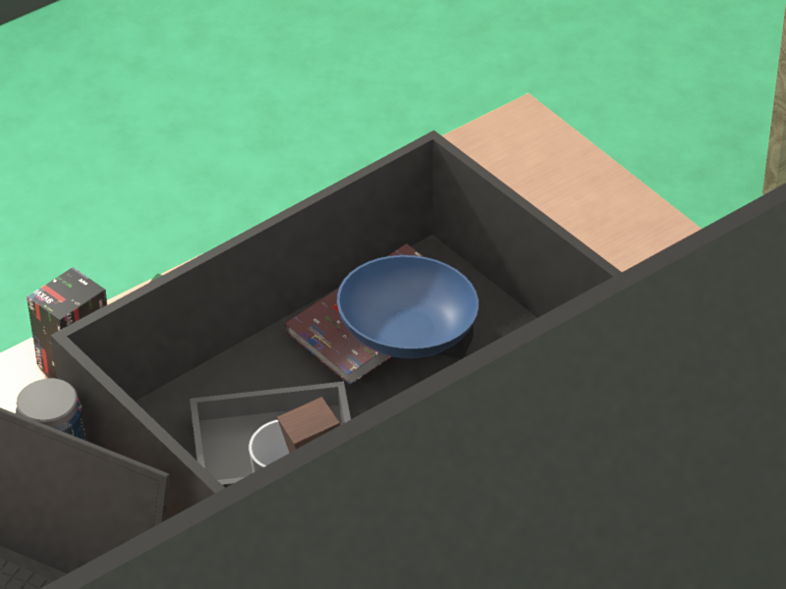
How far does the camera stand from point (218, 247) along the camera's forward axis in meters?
3.07

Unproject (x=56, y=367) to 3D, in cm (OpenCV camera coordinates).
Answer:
(-40.7, 8.9, 299.3)

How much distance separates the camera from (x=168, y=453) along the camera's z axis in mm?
2828

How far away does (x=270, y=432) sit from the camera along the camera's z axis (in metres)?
2.93

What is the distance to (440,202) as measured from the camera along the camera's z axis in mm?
3278

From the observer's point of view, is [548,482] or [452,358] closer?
[548,482]

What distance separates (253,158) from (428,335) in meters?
1.50

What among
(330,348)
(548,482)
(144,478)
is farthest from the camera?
(330,348)

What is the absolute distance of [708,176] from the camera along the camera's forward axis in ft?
14.71

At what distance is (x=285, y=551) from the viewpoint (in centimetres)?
231.3

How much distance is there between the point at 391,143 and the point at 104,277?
0.61 metres

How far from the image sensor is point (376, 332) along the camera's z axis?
3.10 meters

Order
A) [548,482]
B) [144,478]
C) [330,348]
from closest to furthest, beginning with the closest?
1. [548,482]
2. [144,478]
3. [330,348]

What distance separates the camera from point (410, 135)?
15.010ft

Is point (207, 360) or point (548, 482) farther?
point (207, 360)

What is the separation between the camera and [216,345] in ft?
10.36

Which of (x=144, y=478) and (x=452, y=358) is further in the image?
(x=452, y=358)

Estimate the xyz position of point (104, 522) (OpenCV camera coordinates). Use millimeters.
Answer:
(-330, 261, 2827)

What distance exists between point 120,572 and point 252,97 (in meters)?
2.56

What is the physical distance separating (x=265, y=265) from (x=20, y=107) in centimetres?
163.6

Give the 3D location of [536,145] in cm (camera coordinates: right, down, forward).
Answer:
(20.2, -20.9, 347.2)

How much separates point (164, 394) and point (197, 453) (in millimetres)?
150

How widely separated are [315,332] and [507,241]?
27.5 cm
